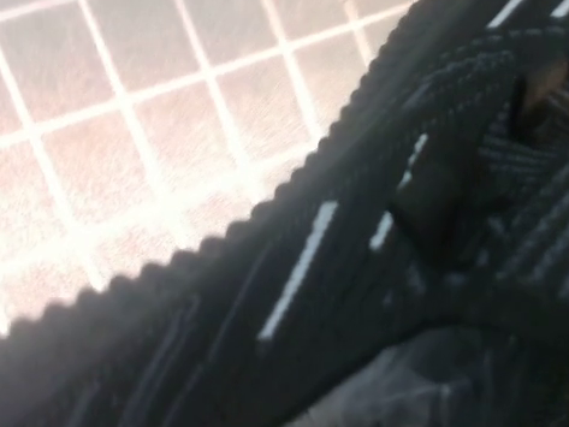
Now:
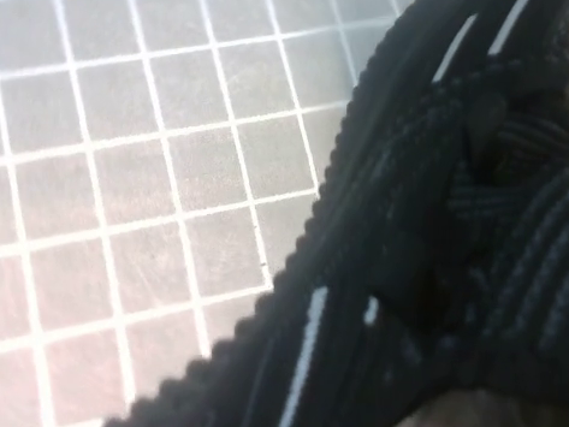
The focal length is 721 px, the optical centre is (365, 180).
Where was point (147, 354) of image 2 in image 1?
[239, 106]
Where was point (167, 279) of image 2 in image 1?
[243, 25]
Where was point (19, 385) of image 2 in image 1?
[112, 151]
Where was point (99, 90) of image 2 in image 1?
out of view
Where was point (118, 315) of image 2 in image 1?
[200, 68]
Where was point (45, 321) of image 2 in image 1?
[122, 80]
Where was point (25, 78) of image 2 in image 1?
out of view
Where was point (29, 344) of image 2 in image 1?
[111, 106]
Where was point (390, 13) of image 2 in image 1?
out of view
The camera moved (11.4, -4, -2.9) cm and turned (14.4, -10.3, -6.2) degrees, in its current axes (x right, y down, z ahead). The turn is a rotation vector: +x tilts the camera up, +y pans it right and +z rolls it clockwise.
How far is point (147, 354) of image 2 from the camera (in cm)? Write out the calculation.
Same point in image 1: (239, 106)
Lens distortion: small
Corrected for the turn = (239, 106) rotated by (-14.4, 10.3, 6.2) degrees = (369, 282)
Disparity in x = 369 - 147 = 222 px
Pixels from centre = 369 - 365 = 4 px
Depth = (focal length * move right - pixels from centre * move ahead) / disparity = (721 * 11.4 - 4 * (-2.9)) / 222 = (8219.4 - (-11.6)) / 222 = 8231 / 222 = 37.1 cm
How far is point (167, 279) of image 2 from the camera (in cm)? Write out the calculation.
Same point in image 1: (243, 25)
Lens distortion: small
Corrected for the turn = (243, 25) rotated by (-14.4, 10.3, 6.2) degrees = (383, 205)
Disparity in x = 383 - 167 = 216 px
Pixels from centre = 383 - 365 = 18 px
Depth = (focal length * move right - pixels from centre * move ahead) / disparity = (721 * 11.4 - 18 * (-2.9)) / 216 = (8219.4 - (-52.2)) / 216 = 8271.6 / 216 = 38.3 cm
